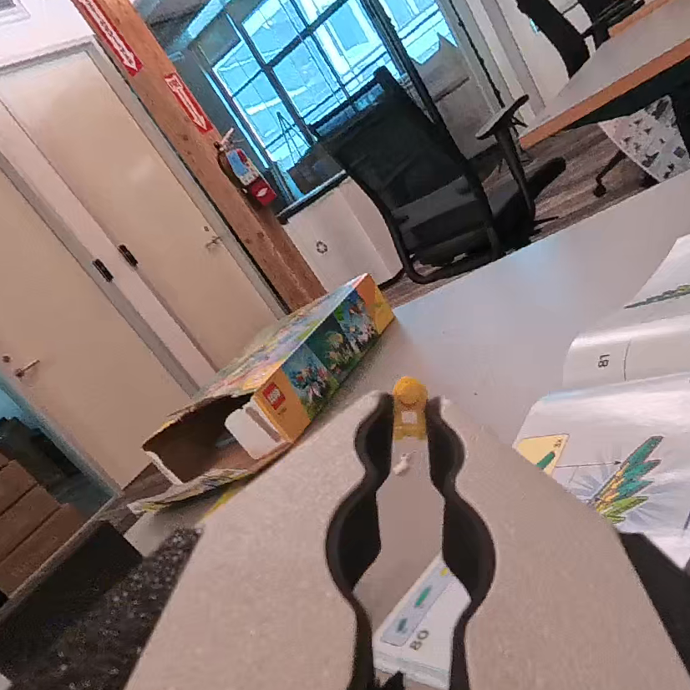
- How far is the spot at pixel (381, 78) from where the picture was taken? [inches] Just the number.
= 82.5
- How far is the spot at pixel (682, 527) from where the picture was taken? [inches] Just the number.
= 9.2
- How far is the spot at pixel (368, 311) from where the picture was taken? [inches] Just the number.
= 30.7
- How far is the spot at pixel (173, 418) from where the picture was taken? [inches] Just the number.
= 27.7
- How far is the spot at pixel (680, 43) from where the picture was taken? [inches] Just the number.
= 61.6
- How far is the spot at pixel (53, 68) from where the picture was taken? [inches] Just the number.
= 200.9
